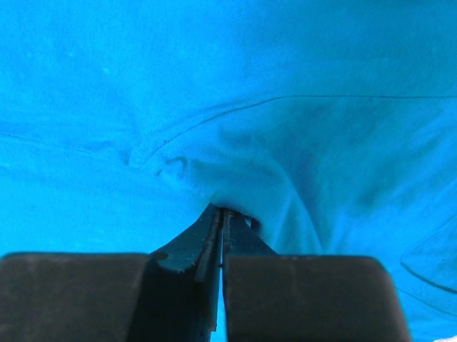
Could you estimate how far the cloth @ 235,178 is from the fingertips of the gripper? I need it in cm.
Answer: That's about 1.9 cm.
